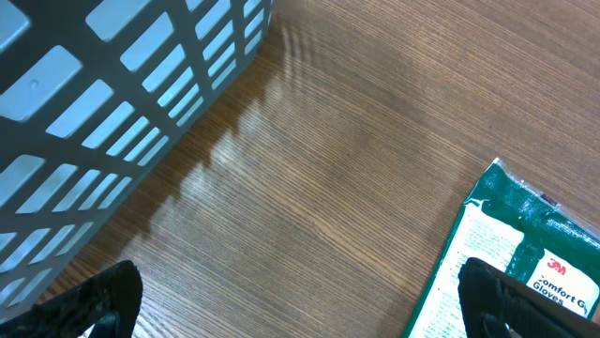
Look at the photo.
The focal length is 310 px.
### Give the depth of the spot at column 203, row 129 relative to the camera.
264 millimeters

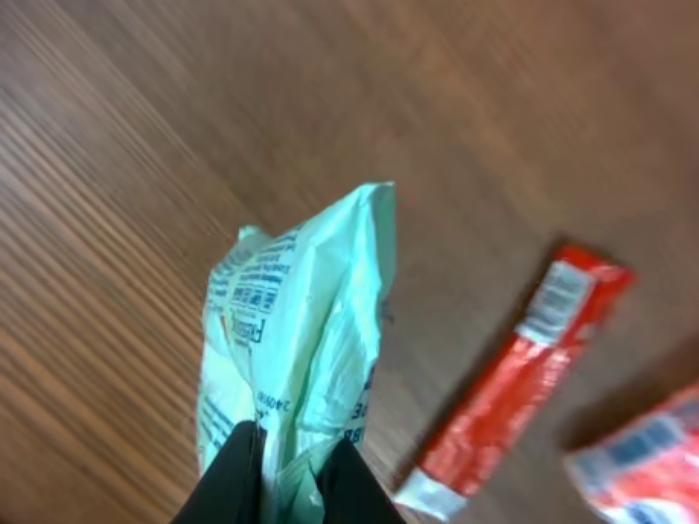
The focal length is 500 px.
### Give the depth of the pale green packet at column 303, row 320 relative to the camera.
76 millimeters

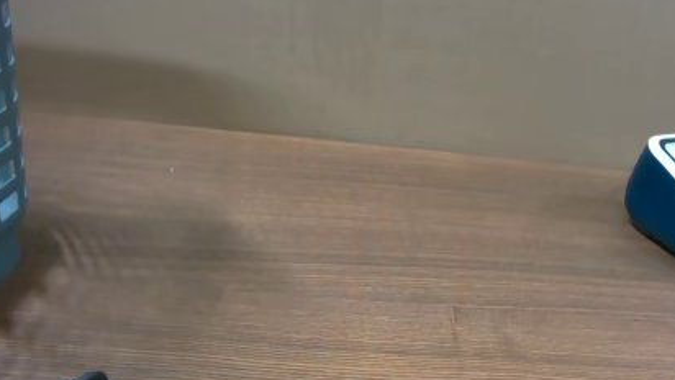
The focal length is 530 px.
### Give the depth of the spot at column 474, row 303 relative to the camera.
382 millimeters

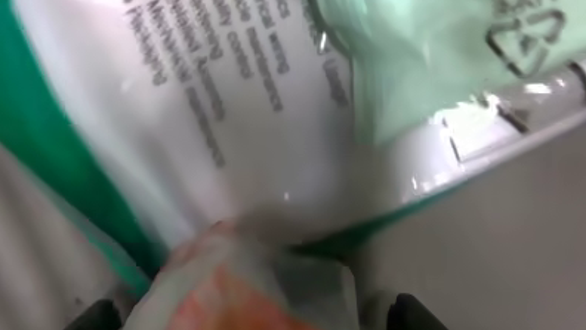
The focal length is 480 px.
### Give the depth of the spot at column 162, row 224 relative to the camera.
89 millimeters

